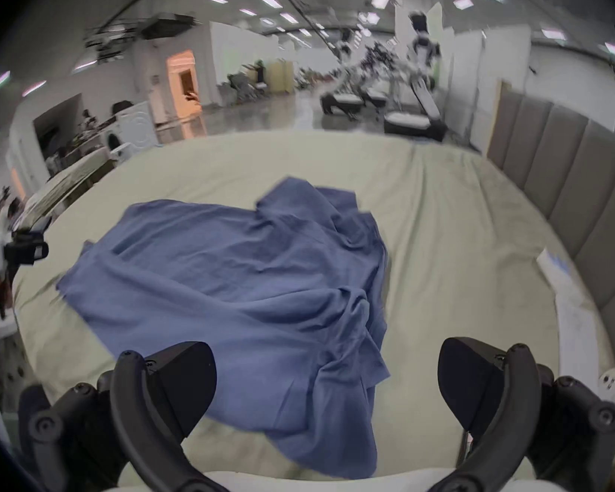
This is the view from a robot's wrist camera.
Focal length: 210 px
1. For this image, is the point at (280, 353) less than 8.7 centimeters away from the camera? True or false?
False.
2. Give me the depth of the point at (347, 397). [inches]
Roughly 7 inches from the viewpoint.
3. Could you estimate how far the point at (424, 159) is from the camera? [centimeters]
The camera is 59 centimeters from the point at (424, 159).
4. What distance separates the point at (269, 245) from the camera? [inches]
Close to 13 inches.
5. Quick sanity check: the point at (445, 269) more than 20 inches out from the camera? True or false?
False.
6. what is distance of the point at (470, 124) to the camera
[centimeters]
210 centimeters, roughly.
